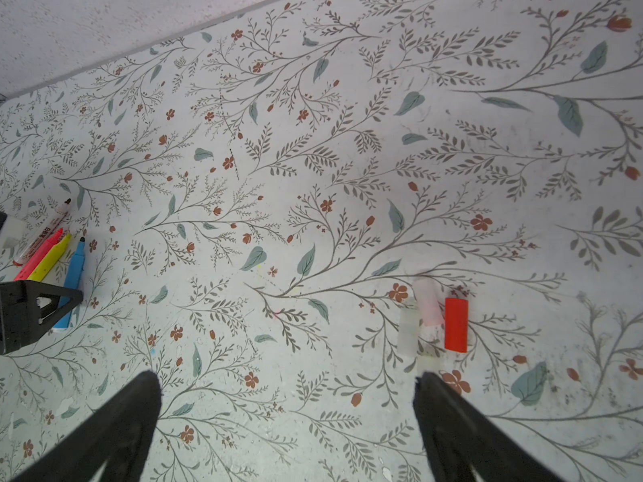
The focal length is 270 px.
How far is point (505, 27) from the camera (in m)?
0.268
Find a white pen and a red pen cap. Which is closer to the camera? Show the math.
White pen: pixel (62, 209), depth ≈ 42.5 cm
Red pen cap: pixel (456, 306), depth ≈ 21.4 cm
Compare the depths: 21.4 < 42.5
Closer: red pen cap
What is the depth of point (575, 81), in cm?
23.6
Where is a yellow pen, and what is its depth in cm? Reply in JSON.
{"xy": [59, 248], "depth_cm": 40.4}
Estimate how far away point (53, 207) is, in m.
0.447
